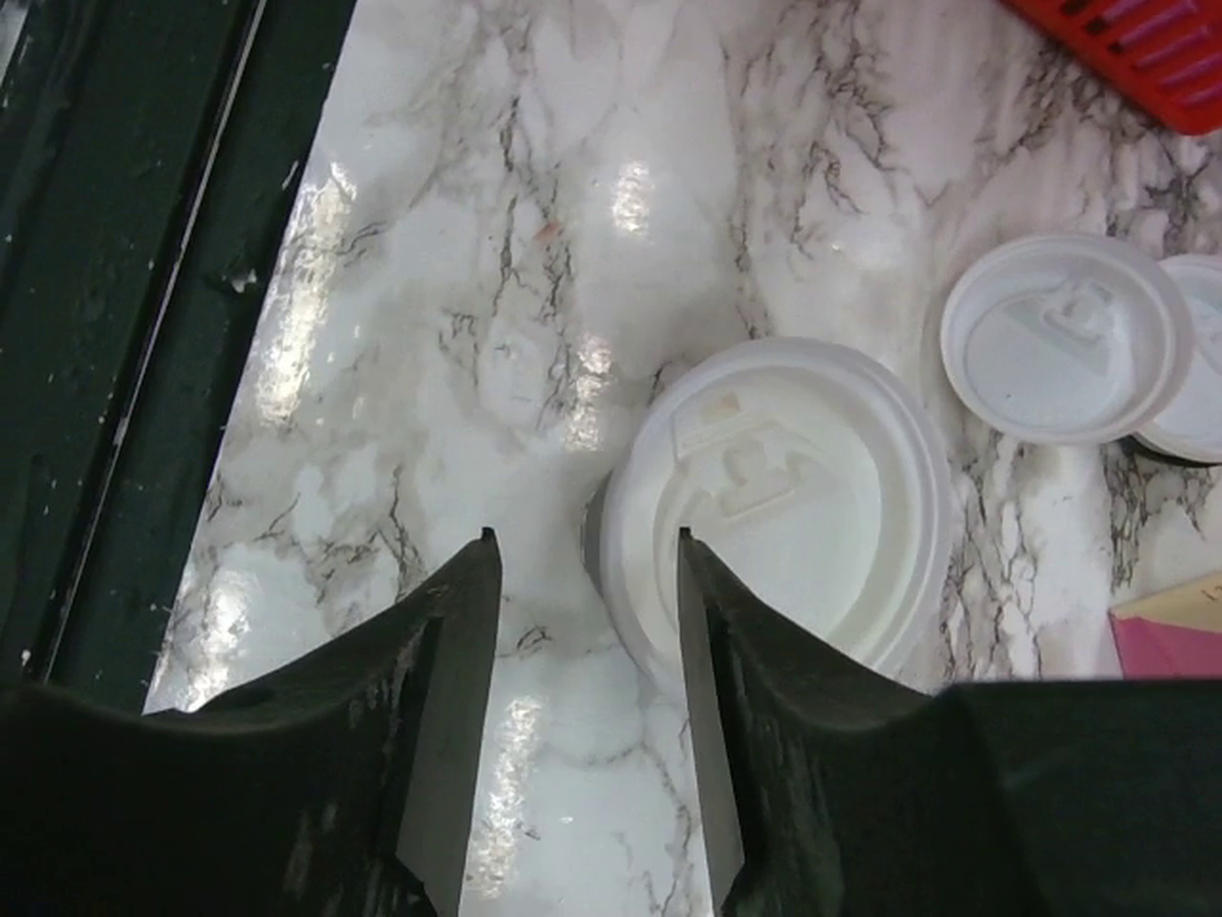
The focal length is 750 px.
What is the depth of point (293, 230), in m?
0.271
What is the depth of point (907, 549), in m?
0.201
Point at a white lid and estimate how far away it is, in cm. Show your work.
Pixel: (1066, 329)
Endpoints: (1066, 235), (1066, 442)
Size in pixels = 442 - 235 = 207 px
True size: about 8.9 cm
Depth = focal length * true size / size in pixels = 750 * 8.9 / 207 = 32.2 cm
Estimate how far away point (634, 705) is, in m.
0.286
